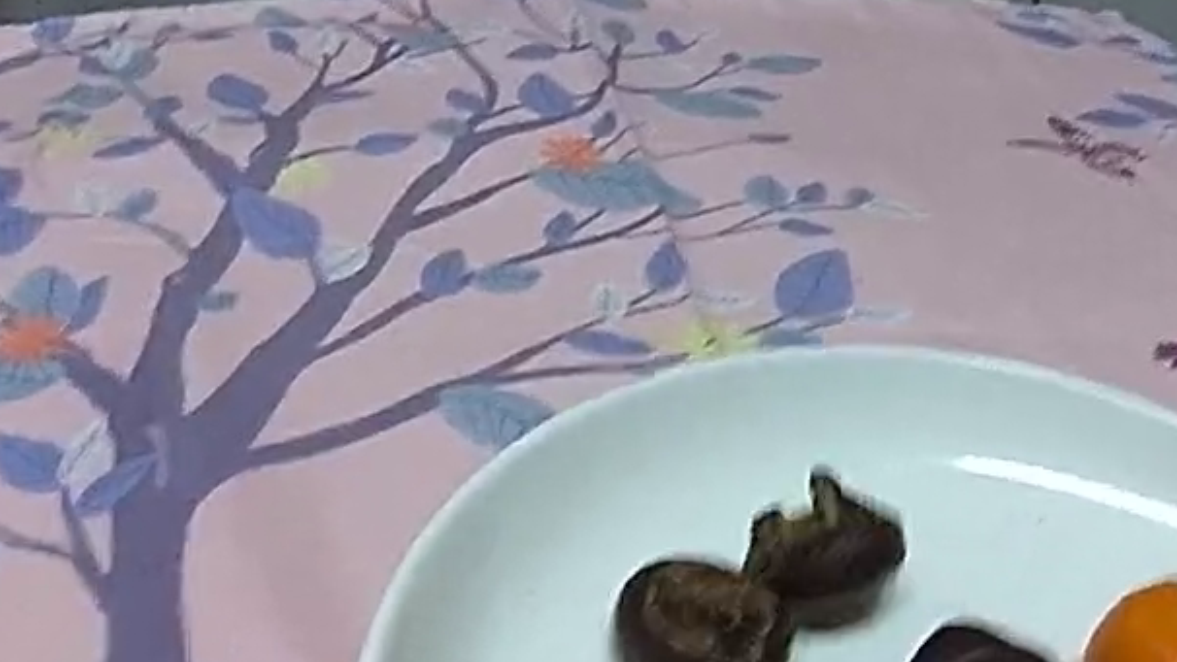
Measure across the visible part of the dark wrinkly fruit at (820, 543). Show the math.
Physical span ≈ 2.9 cm
Edge pixels: (784, 508), (875, 596)
Span in the image = √((875 − 784)² + (596 − 508)²) = 127 px
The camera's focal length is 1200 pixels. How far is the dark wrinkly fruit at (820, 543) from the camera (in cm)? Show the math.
Distance = focal length × physical span / span in the image = 1200 × 2.9 / 127 = 27.4 cm
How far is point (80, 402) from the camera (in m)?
0.332
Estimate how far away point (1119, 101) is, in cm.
61.2
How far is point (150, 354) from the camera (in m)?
0.354
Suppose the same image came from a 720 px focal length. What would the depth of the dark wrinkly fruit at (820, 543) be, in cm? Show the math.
Distance = focal length × physical span / span in the image = 720 × 2.9 / 127 = 16.4 cm
